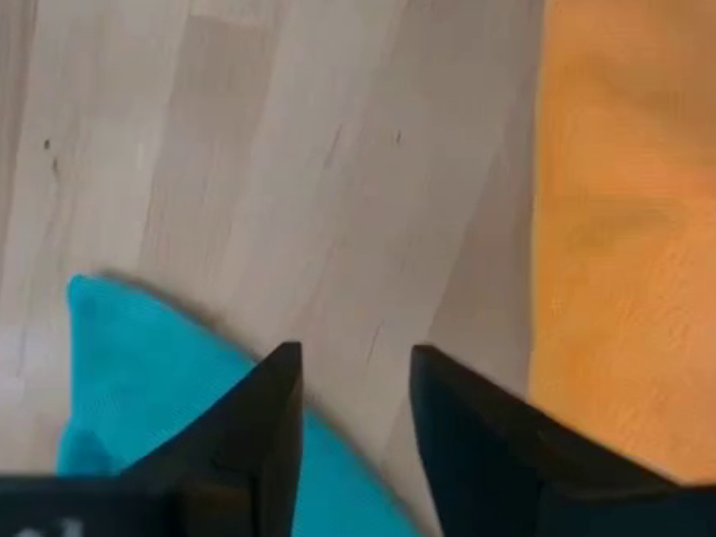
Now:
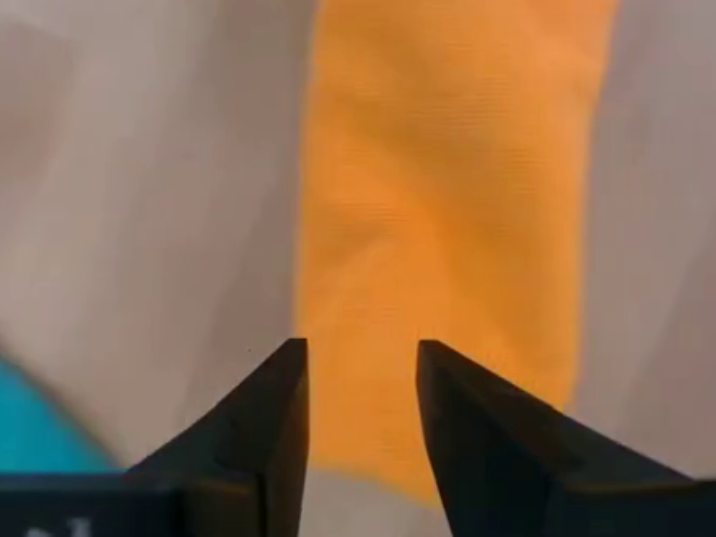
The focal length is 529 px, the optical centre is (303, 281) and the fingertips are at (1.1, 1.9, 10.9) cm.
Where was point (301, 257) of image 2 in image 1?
[538, 241]
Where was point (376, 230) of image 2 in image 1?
[647, 206]
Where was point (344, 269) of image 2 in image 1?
[604, 252]
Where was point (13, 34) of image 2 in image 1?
[213, 27]
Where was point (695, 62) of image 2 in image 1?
out of view
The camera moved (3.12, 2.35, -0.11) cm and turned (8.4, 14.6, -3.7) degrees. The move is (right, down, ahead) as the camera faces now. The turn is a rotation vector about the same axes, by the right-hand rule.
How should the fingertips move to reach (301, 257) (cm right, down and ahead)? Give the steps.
In image 1: (538, 241)
Lens distortion: small
Corrected for the turn = (538, 241) rotated by (-8.4, -14.6, 3.7) degrees = (390, 329)
Disparity in x = 390 - 301 = 89 px
Pixels from centre = 390 - 303 = 87 px
Depth = (focal length · move right - pixels from centre · move ahead) / disparity = (529 · 3.12 - 87 · (-0.11)) / 89 = (1650.48 - (-9.57)) / 89 = 1660.05 / 89 = 18.7 cm
Right of the camera = (x - centre x) · depth / focal length = (301 - 303) · 18.7 / 529 = -0.1 cm
Down from the camera = (y - centre y) · depth / focal length = (257 - 281) · 18.7 / 529 = -0.8 cm
From the fingertips = (right, down, depth) - fingertips = (-0.1, -0.8, 18.7) - (1.1, 1.9, 10.9) = (-1.2, -2.7, 7.8) cm
Would closing now pinch that exact spot? no
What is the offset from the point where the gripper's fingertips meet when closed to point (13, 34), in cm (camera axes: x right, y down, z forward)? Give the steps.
In image 1: (213, 27)
Lens distortion: small
Corrected for the turn = (213, 27) rotated by (-8.4, -14.6, 3.7) degrees = (90, 93)
Disparity in x = 90 - 13 = 77 px
Pixels from centre = 90 - 303 = -213 px
Depth = (focal length · move right - pixels from centre · move ahead) / disparity = (529 · 3.12 - (-213) · (-0.11)) / 77 = (1650.48 - 23.43) / 77 = 1627.05 / 77 = 21.1 cm
Right of the camera ≈ -11.7 cm
Down from the camera ≈ -10.0 cm
From the fingertips = (right, down, depth) - fingertips = (-11.7, -10.0, 21.1) - (1.1, 1.9, 10.9) = (-12.8, -11.9, 10.2) cm
Would closing now pinch that exact spot? no
